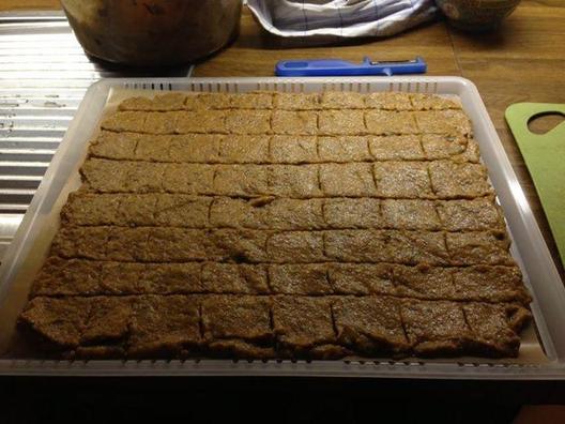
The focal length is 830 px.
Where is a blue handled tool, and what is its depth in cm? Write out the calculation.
Location: (348, 67)
Opposite edges: (275, 67), (426, 66)
Apparent size = sqrt((426 - 275)**2 + (67 - 66)**2) = 151 px
Physical size ~ 15.1 cm
Depth = focal length * physical size / apparent size = 830 * 15.1 / 151 = 83.0 cm
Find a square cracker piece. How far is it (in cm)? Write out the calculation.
Location: (490, 284)
Opposite edges: (454, 279), (527, 290)
Apparent size = sqrt((527 - 454)**2 + (290 - 279)**2) = 74 px
Physical size ~ 5.7 cm
Depth = focal length * physical size / apparent size = 830 * 5.7 / 74 = 63.9 cm
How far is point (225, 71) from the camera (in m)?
0.846
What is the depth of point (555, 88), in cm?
82.4
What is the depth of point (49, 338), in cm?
61.4
